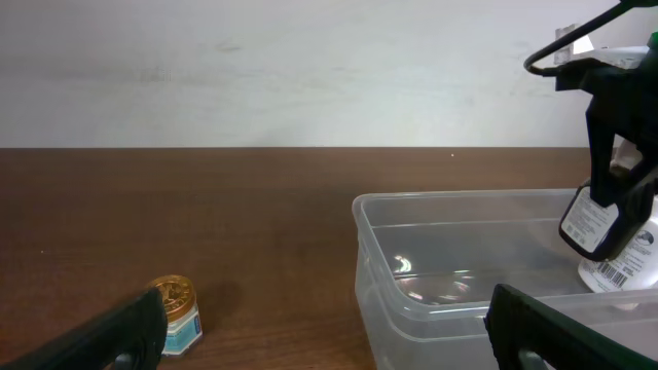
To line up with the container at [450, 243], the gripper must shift right.
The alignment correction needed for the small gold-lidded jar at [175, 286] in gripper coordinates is 116 mm left and 105 mm down.
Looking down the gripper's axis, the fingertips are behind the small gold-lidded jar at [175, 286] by 119 mm.
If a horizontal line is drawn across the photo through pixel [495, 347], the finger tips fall above it.
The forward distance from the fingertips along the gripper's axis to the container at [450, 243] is 203 mm.
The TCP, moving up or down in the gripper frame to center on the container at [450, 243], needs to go 126 mm down.
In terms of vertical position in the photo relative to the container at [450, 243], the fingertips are further down.
